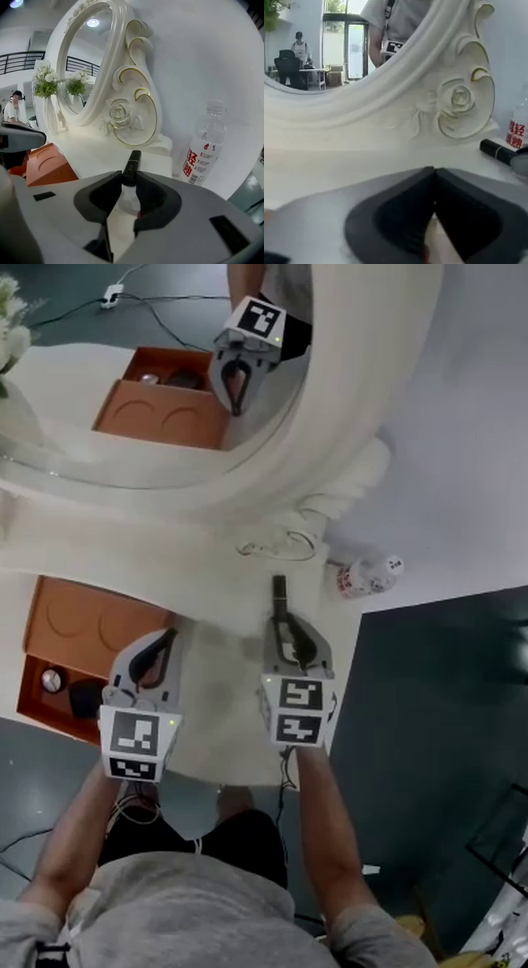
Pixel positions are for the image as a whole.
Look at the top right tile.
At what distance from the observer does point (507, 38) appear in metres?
0.23

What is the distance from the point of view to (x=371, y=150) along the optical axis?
27.8 centimetres

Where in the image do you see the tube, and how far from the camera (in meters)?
[498,150], 0.226 meters

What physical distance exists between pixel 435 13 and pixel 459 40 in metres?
0.06

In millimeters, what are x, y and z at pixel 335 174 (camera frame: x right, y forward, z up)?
(-87, 233, -63)

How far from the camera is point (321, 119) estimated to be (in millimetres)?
237

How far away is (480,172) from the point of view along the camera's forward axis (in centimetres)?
21.5

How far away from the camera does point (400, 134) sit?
0.880 feet

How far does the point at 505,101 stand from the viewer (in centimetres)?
29.5

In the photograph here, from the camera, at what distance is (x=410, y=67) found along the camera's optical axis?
20.6 centimetres

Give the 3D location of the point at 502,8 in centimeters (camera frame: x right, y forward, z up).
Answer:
(21.5, 20.4, 25.2)

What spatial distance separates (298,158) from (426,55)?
26.6cm

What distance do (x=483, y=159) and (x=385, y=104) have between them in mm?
185

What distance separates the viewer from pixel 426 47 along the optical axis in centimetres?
19.3

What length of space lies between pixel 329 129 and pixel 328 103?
0.156 feet
